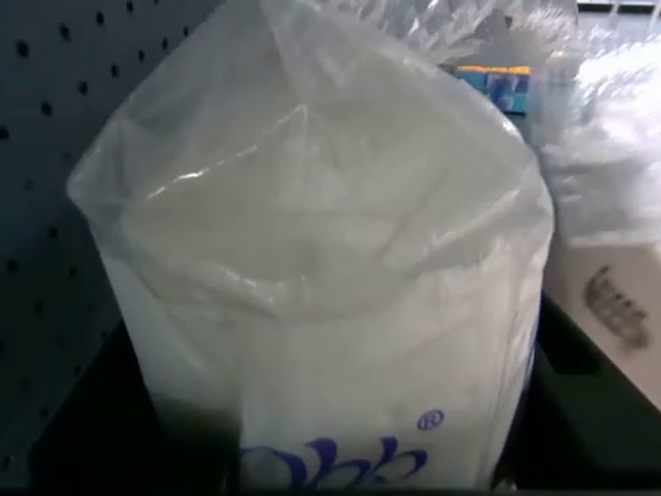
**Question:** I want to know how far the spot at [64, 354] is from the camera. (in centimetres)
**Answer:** 23.4 cm from the camera.

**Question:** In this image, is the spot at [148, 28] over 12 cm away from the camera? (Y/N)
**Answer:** Y.

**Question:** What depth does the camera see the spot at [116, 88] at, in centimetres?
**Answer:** About 24.6 cm from the camera.

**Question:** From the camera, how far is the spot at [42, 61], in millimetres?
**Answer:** I'd estimate 197 mm.

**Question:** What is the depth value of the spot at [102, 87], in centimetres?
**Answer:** Looks like 23.7 cm.

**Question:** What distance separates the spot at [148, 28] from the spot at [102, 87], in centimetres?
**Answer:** It's about 5.5 cm.

